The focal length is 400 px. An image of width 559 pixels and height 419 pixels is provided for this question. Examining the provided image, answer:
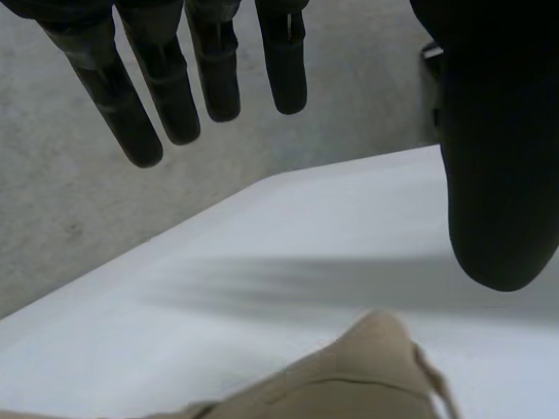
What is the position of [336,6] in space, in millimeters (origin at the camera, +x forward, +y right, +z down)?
(1197, 167, -593)

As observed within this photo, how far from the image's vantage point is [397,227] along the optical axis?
1.240 feet

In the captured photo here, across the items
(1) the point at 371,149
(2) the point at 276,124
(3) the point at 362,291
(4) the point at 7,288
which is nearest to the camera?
(3) the point at 362,291

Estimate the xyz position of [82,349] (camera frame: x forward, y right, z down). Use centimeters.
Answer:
(38.9, -19.2, 13.7)

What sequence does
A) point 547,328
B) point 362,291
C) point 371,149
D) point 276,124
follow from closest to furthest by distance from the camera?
1. point 547,328
2. point 362,291
3. point 276,124
4. point 371,149

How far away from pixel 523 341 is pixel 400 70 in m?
1.402

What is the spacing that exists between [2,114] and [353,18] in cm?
101.8

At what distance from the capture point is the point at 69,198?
2.142 feet

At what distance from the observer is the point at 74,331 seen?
0.442 meters

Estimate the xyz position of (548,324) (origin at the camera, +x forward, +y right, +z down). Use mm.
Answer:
(204, 141, 60)

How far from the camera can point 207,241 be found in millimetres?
585

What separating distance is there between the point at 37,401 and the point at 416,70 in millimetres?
1567

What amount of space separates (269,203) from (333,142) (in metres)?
0.539

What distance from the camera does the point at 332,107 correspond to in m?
1.151

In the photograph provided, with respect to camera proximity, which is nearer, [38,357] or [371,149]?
[38,357]

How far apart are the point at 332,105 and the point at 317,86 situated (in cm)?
7.4

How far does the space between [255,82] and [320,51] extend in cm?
28.0

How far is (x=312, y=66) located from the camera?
3.624 feet

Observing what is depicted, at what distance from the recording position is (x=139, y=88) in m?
0.751

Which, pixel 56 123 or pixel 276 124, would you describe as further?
pixel 276 124

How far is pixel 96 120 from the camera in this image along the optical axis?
27.28 inches

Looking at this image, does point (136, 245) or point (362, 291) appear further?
point (136, 245)

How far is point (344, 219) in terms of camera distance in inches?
17.83
